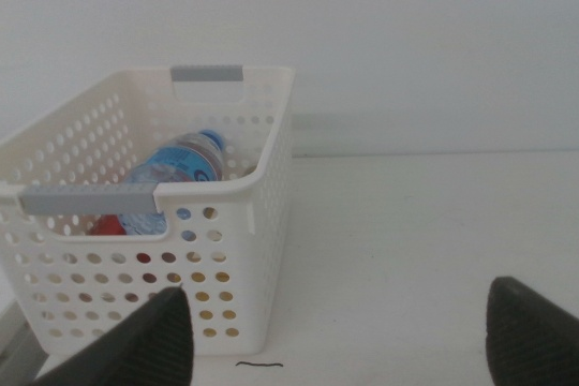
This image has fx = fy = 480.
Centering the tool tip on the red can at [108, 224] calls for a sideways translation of 0.169 m to the left.
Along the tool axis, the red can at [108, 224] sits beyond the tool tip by 0.241 m.
